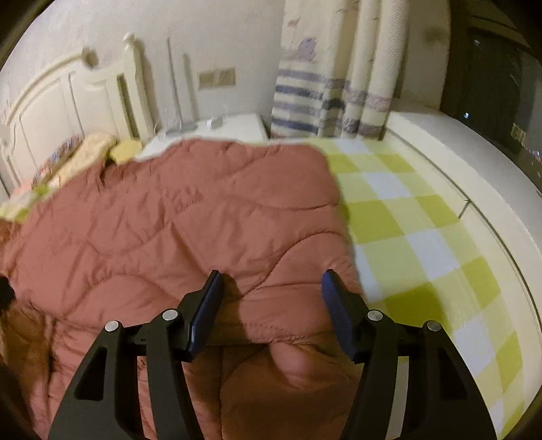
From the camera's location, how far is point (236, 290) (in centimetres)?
11.5

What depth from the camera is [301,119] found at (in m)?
0.67

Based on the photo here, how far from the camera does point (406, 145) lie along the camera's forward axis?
0.968ft

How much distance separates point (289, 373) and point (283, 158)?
0.17 m

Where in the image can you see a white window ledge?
(474,162)

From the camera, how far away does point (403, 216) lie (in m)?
0.21

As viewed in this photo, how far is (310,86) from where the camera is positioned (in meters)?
0.59

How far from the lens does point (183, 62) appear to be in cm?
69.3

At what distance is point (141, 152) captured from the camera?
722 mm

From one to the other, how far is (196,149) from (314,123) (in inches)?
21.81

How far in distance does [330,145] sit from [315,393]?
0.34m

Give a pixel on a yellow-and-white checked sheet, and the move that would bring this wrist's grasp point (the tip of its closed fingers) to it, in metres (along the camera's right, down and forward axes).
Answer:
(406, 216), offset (0.156, -0.046, 0.077)

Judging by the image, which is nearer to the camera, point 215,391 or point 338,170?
point 215,391

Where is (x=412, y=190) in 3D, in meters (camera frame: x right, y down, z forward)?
(0.197, -0.048, 0.242)

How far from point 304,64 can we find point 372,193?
0.59m

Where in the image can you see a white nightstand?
(233, 126)

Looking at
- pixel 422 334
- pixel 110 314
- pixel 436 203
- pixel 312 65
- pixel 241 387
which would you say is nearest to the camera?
pixel 422 334

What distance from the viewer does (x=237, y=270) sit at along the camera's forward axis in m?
0.12

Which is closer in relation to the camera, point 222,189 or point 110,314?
point 110,314

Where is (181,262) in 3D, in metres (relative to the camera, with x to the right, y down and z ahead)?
(-0.060, 0.025, 0.128)
